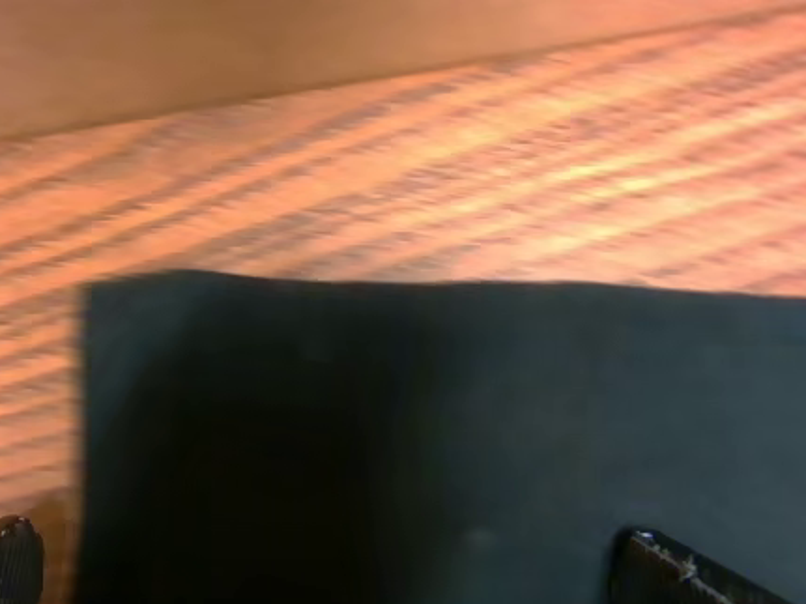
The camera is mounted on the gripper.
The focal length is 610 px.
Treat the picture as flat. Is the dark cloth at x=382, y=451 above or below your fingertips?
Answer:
above
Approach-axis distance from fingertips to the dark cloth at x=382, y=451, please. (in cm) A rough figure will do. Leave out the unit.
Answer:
2
